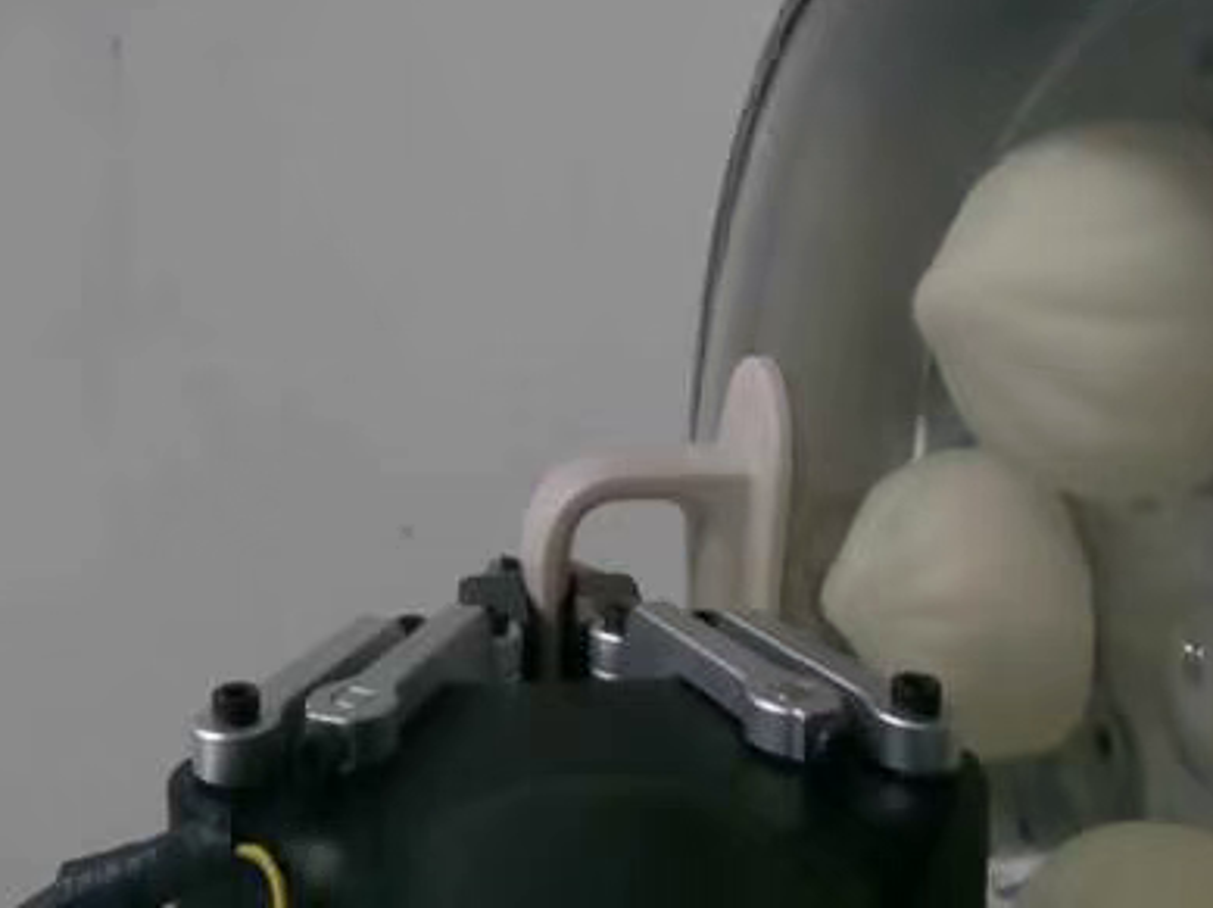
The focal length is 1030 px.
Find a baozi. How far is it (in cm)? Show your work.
Position in the image: (1108, 279)
Endpoints: (1029, 469), (1204, 135)
Apparent size = sqrt((1204 - 1029)^2 + (469 - 135)^2) = 377 px
Real size: about 7.1 cm
Distance = focal length * real size / apparent size = 1030 * 7.1 / 377 = 19.4 cm
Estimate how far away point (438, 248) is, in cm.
49.5
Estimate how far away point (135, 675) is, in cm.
51.6
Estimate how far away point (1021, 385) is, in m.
0.197
